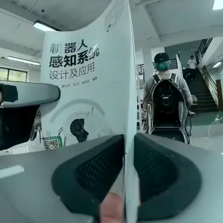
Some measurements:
[INFO] depth at the point at (188, 25) (feet): 6
[INFO] the point at (93, 16) camera depth (feet): 6
[INFO] the point at (201, 7) distance from the point at (93, 16) (feet): 7
[INFO] true distance the point at (56, 1) to the point at (188, 25) (feet): 10
[INFO] straight-line distance the point at (64, 12) to the point at (197, 9) (feet): 9
[INFO] measured depth of the point at (42, 4) (feet): 4
[INFO] depth of the point at (64, 12) (feet): 5
[INFO] the point at (197, 9) depth (feet): 4
